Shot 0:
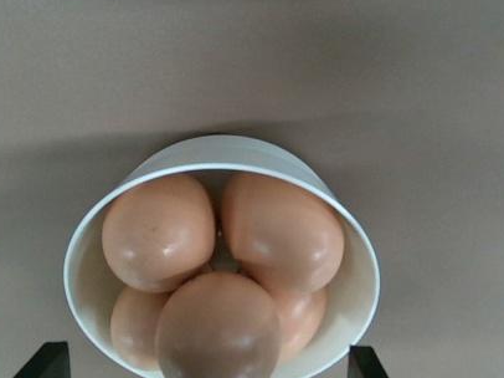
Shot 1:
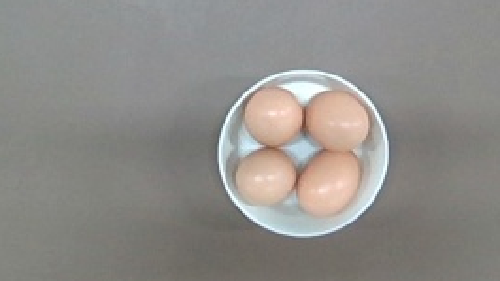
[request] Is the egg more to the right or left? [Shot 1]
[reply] right
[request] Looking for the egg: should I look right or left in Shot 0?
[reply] left
